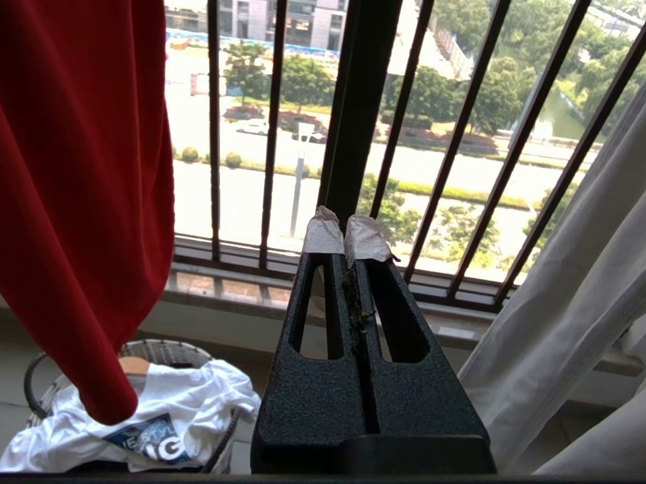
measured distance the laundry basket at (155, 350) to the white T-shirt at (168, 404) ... 0.148 m
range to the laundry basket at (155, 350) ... 0.882 m
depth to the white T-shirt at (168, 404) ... 0.769 m
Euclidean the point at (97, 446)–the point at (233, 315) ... 0.499 m
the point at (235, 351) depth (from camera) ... 1.254 m
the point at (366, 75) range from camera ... 0.846 m
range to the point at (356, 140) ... 0.935 m
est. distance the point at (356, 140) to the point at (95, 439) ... 0.763 m
